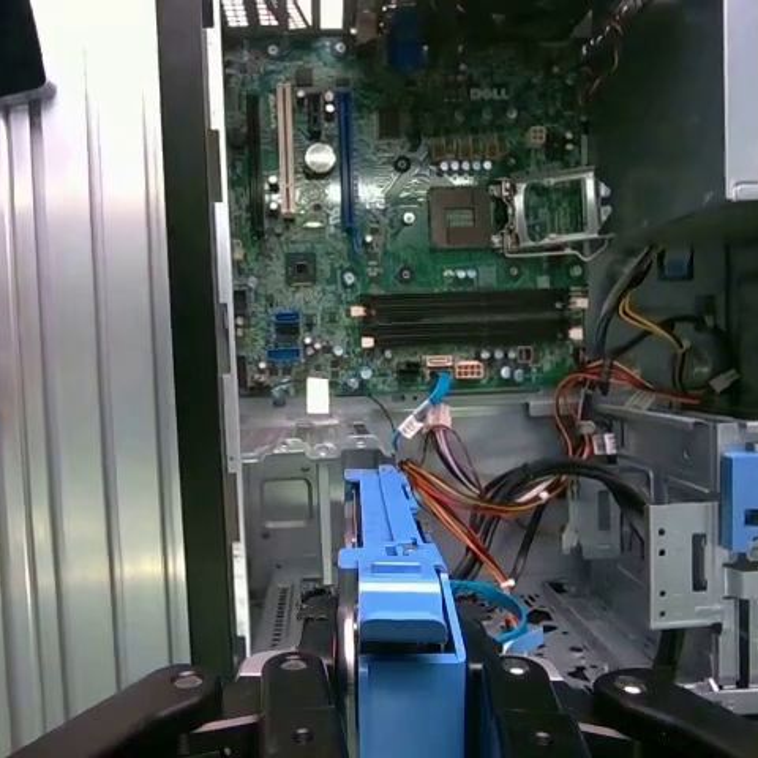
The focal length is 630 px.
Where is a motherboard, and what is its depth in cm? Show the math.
Pixel: (395, 256)
Opposite edges: (409, 46), (419, 390)
Span in pixels = sqrt((419 - 409)^2 + (390 - 46)^2) = 344 px
Real span ≈ 23.2 cm
Distance = focal length * real span / span in pixels = 630 * 23.2 / 344 = 42.5 cm
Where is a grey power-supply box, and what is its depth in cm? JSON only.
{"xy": [722, 101], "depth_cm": 29.0}
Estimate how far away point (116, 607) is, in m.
0.453
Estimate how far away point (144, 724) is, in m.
0.095
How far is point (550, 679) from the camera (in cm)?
11.2
